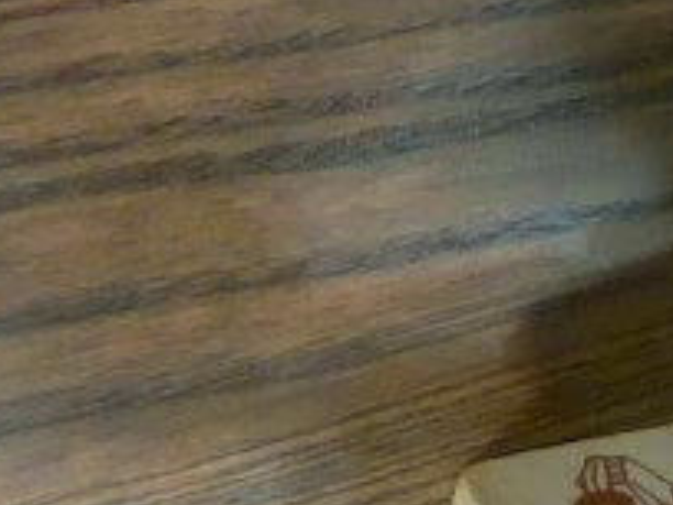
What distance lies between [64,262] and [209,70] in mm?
21

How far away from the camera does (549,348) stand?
0.11 meters

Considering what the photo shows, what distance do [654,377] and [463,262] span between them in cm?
2.8

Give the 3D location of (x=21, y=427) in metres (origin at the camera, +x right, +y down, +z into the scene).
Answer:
(-0.028, 0.016, 0.101)

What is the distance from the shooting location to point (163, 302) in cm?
9.9

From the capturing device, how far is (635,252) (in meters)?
0.11

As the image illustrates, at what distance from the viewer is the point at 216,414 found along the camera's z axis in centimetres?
10.5

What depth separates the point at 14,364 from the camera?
0.323 feet

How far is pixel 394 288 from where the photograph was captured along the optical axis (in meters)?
0.10

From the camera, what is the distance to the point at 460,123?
0.10 meters

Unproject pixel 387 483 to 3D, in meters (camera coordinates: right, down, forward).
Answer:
(0.006, 0.024, 0.113)

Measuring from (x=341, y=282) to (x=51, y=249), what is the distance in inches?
1.01

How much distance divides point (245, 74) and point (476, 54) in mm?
21

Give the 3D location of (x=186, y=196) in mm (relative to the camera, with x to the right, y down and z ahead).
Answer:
(-13, -5, 95)

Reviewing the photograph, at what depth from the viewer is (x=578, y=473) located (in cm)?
11.0

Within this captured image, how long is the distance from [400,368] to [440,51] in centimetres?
3.2

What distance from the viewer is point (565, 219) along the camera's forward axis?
0.10 m
